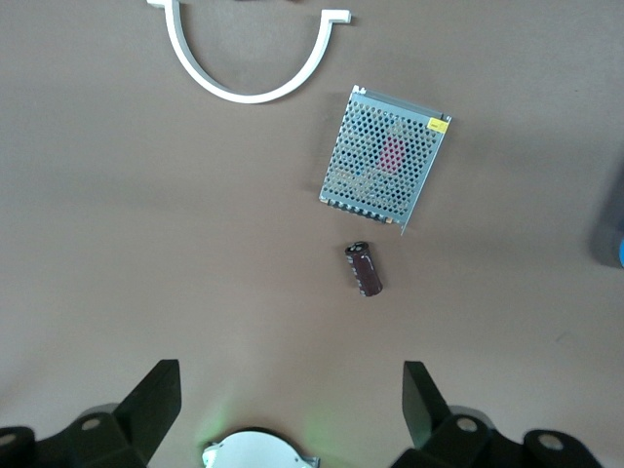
How far must the arm move sideways so the gripper is aligned with the perforated metal box at (388, 141)?
A: 8.4 centimetres right
B: 8.4 centimetres left
A
Distance from the jaw tips to the dark brown cylindrical electrolytic capacitor at (358, 253) along the approach axis?
A: 59.5 centimetres
B: 13.5 centimetres
C: 6.4 centimetres
D: 28.3 centimetres
D
In the hand cam, gripper up or down to aim squarely at the dark brown cylindrical electrolytic capacitor at (358, 253)?
A: up
B: down
A
Camera-to-perforated metal box at (388, 141) range?
A: 26.0 centimetres
B: 38.3 centimetres
B
Left or right of the gripper: the dark brown cylindrical electrolytic capacitor at (358, 253)?
A: left
B: right
B
up/down in my cam frame to face the perforated metal box at (388, 141)
A: down
B: up
B
